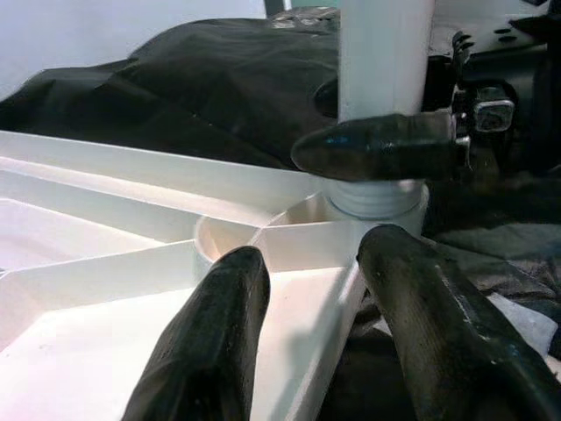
The photo places the point at (17, 373) at a depth of 0.167 metres.
The straight-line distance between the point at (514, 256) and the point at (426, 218) is 0.050 metres.
Relative to the camera, the point at (231, 320) sits at a depth of 0.066 metres.
From the viewpoint of this photo, the point at (514, 256) is 0.187 metres away.
The distance from the camera to the point at (426, 218) exceeds that to the point at (395, 254) by 0.134 metres.
The depth of the point at (219, 315) is 0.065 metres.
